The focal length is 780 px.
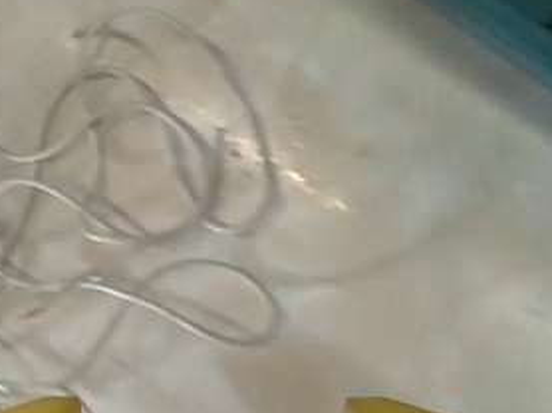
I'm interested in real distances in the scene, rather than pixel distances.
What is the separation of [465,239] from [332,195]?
0.108 feet

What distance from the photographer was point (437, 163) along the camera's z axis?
192 millimetres

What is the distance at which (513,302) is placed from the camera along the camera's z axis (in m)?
0.189

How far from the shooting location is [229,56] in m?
0.200

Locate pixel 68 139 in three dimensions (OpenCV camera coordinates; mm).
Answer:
(-56, -18, 206)

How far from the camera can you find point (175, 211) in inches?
7.93

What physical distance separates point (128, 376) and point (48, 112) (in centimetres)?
7.3

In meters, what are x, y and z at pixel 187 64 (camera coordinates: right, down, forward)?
(-0.023, -0.037, 0.201)

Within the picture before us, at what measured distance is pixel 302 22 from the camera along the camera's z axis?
0.197m

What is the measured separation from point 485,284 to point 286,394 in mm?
54

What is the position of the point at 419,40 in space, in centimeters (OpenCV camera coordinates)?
(3.5, -4.1, 19.3)

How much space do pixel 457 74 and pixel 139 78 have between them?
0.081 m

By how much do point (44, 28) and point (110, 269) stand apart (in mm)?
68

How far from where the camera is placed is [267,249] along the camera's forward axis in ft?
0.649

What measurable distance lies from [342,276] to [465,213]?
33 mm

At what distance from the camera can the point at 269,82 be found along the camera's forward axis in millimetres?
198

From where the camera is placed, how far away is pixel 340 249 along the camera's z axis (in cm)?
19.5

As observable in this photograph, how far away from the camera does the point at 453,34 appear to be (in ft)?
0.629
